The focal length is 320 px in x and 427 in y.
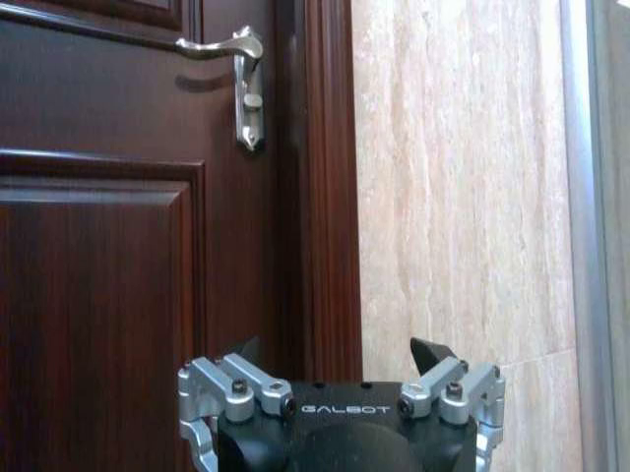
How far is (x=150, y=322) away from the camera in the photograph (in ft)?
1.469

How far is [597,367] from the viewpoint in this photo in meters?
0.604

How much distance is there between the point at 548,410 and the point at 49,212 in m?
0.816

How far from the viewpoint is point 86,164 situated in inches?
16.76

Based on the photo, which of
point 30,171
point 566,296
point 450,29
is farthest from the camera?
point 566,296

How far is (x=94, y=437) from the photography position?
42.3 cm

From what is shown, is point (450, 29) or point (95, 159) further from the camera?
point (450, 29)

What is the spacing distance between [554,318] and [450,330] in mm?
243

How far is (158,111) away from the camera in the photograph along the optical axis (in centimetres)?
45.9

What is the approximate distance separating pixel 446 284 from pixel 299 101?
0.303 m

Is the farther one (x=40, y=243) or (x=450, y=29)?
(x=450, y=29)

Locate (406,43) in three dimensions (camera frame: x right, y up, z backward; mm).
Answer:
(134, 227, -485)

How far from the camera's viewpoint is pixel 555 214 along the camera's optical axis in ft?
1.936

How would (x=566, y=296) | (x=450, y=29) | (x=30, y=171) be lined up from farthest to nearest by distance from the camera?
1. (x=566, y=296)
2. (x=450, y=29)
3. (x=30, y=171)

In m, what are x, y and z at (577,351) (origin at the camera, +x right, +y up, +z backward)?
(0.497, -0.157, -0.608)

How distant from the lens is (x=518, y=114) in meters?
0.565

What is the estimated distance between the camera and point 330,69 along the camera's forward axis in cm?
42.6

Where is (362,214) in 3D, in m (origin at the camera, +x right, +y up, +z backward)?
(0.063, 0.029, -0.450)

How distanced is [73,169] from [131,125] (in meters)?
0.084

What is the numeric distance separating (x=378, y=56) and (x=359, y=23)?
4.4 cm

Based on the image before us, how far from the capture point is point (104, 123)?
1.427 ft

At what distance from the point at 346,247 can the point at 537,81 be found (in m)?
0.464

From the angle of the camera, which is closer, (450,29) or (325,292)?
(325,292)
